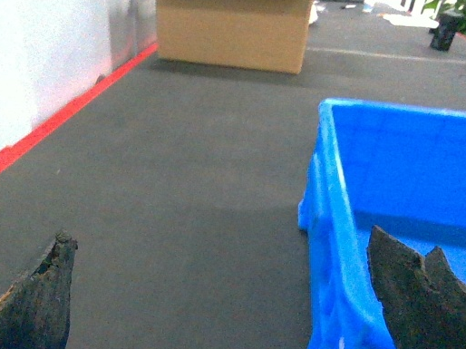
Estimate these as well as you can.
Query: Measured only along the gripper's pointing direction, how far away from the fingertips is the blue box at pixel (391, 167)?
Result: Something like 32.7 centimeters.
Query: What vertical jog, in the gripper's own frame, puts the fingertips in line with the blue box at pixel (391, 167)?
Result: It's 16.9 centimeters down.
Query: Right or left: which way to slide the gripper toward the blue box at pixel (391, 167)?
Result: Should be right.
